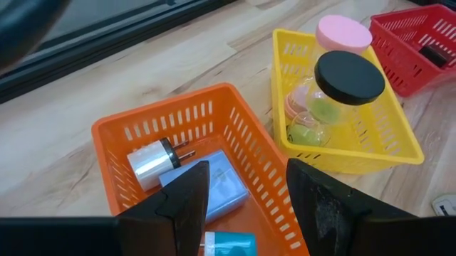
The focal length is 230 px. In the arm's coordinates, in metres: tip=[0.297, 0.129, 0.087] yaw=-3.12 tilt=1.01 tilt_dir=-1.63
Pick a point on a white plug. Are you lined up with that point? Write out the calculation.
White plug: at (152, 160)
Spot straight below the gripper: (229, 226)
Offset right in the picture ≈ -0.063 m
Offset up in the picture ≈ 0.038 m
Picture right, in the arm's axes = (cos(yaw), sin(yaw)) = (cos(-3.12), sin(-3.12)) = (-1.000, -0.022)
Picture up, in the arm's axes = (-sin(yaw), cos(yaw)) = (0.022, -1.000)
Move = offset right × picture right + offset up × picture up = -0.063 × (-1.000, -0.022) + 0.038 × (0.022, -1.000) = (0.064, -0.037) m
Goal = tip + move = (0.297, 0.129) + (0.064, -0.037) = (0.361, 0.092) m
Length of the move = √(0.064² + (-0.037)²) = 0.074 m
Lined up (within 0.02 m)? 0.074 ≥ 0.02, so no
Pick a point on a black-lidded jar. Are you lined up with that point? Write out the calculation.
Black-lidded jar: at (350, 78)
Spot straight below the gripper: (229, 226)
Offset right in the picture ≈ 0.069 m
Offset up in the picture ≈ 0.068 m
Picture right, in the arm's axes = (cos(yaw), sin(yaw)) = (cos(-3.12), sin(-3.12)) = (-1.000, -0.022)
Picture up, in the arm's axes = (-sin(yaw), cos(yaw)) = (0.022, -1.000)
Move = offset right × picture right + offset up × picture up = 0.069 × (-1.000, -0.022) + 0.068 × (0.022, -1.000) = (-0.068, -0.070) m
Goal = tip + move = (0.297, 0.129) + (-0.068, -0.070) = (0.229, 0.059) m
Length of the move = √((-0.068)² + (-0.070)²) = 0.098 m
Lined up (within 0.02 m)? 0.098 ≥ 0.02, so no
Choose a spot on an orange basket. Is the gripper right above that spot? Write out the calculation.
Orange basket: at (120, 131)
Spot straight below the gripper: (229, 226)
Offset right in the picture ≈ -0.088 m
Offset up in the picture ≈ 0.054 m
Picture right, in the arm's axes = (cos(yaw), sin(yaw)) = (cos(-3.12), sin(-3.12)) = (-1.000, -0.022)
Picture up, in the arm's axes = (-sin(yaw), cos(yaw)) = (0.022, -1.000)
Move = offset right × picture right + offset up × picture up = -0.088 × (-1.000, -0.022) + 0.054 × (0.022, -1.000) = (0.089, -0.052) m
Goal = tip + move = (0.297, 0.129) + (0.089, -0.052) = (0.386, 0.077) m
Length of the move = √(0.089² + (-0.052)²) = 0.103 m
Lined up (within 0.02 m)? 0.103 ≥ 0.02, so no
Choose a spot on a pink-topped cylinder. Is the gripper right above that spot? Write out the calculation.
Pink-topped cylinder: at (344, 32)
Spot straight below the gripper: (229, 226)
Offset right in the picture ≈ 0.081 m
Offset up in the picture ≈ 0.120 m
Picture right, in the arm's axes = (cos(yaw), sin(yaw)) = (cos(-3.12), sin(-3.12)) = (-1.000, -0.022)
Picture up, in the arm's axes = (-sin(yaw), cos(yaw)) = (0.022, -1.000)
Move = offset right × picture right + offset up × picture up = 0.081 × (-1.000, -0.022) + 0.120 × (0.022, -1.000) = (-0.078, -0.122) m
Goal = tip + move = (0.297, 0.129) + (-0.078, -0.122) = (0.219, 0.007) m
Length of the move = √((-0.078)² + (-0.122)²) = 0.145 m
Lined up (within 0.02 m)? 0.145 ≥ 0.02, so no
